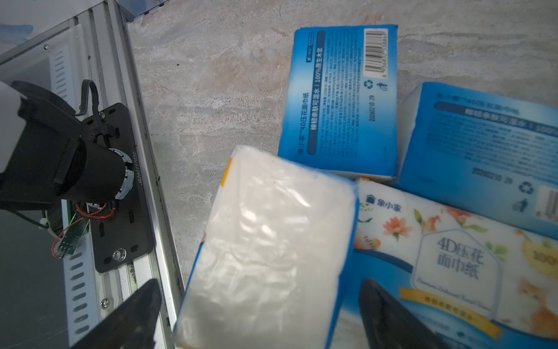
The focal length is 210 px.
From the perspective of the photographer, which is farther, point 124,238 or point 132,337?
point 124,238

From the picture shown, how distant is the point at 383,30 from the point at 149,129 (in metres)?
0.289

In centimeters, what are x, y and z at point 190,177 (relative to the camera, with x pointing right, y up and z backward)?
(-11.0, -0.4, -24.8)

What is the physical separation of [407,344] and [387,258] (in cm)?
8.0

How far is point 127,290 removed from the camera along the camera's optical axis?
222 mm

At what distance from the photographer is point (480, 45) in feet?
0.832

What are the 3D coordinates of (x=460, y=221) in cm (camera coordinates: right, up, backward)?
(11.9, -2.9, -14.6)

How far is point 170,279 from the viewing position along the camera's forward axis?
0.725 ft

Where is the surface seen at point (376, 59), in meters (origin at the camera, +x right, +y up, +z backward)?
(0.084, 0.094, -0.187)

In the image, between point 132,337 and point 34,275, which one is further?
point 34,275

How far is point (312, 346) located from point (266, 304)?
22 mm

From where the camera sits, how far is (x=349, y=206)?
9.3 cm

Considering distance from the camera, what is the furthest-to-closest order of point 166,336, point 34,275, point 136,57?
point 136,57 → point 34,275 → point 166,336

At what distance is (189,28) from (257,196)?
1.072 ft

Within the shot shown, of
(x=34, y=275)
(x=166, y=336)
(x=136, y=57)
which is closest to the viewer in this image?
(x=166, y=336)

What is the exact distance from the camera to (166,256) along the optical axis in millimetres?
228

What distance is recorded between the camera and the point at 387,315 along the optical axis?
78 mm

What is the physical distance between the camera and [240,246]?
94 millimetres

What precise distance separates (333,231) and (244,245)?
0.040 meters

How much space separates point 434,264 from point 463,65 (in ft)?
0.750

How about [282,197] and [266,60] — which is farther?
[266,60]

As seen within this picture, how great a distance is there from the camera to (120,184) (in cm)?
23.2

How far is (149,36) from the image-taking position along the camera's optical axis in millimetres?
312
